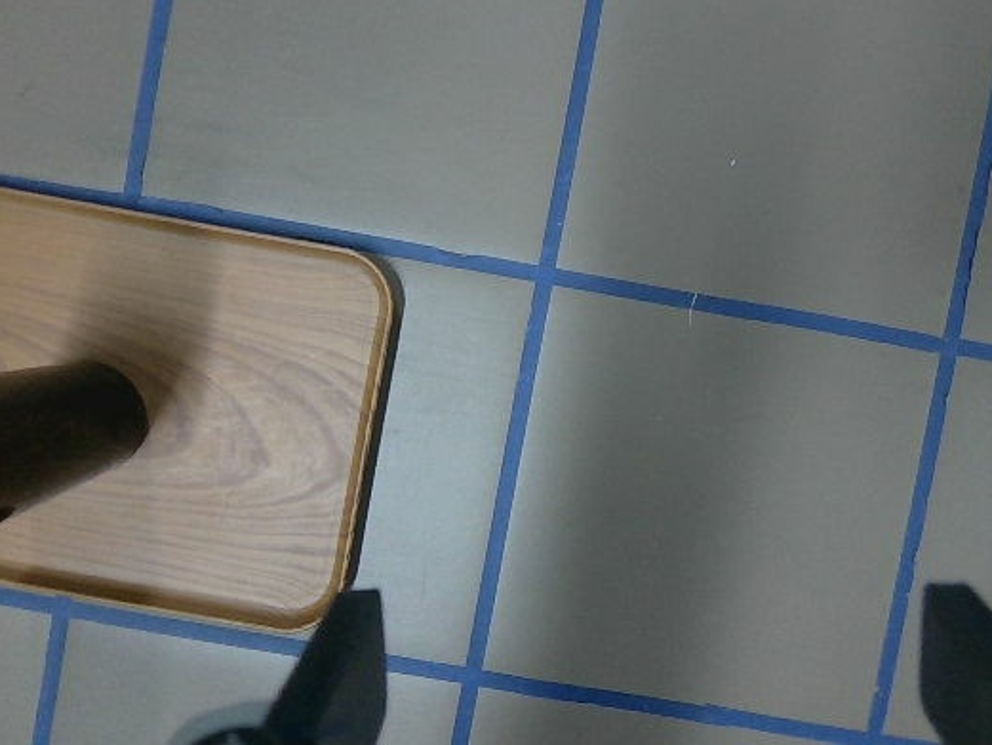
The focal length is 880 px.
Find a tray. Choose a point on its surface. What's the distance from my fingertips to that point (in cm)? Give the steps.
Where the fingertips would meet: pixel (646, 607), depth ≈ 16.0 cm
Tray: pixel (250, 340), depth ≈ 50.7 cm
Forward = object depth - fingertip depth = 50.7 - 16.0 = 34.7 cm
Right of the fingertips ≈ -20.2 cm
Down from the fingertips ≈ -2.7 cm
Straight-line distance = √(forward² + right² + down²) = √(34.7² + (-20.2)² + (-2.7)²) = 40.2 cm
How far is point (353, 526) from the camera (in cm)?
51.1
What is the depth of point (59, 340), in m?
0.504
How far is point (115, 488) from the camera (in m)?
0.507
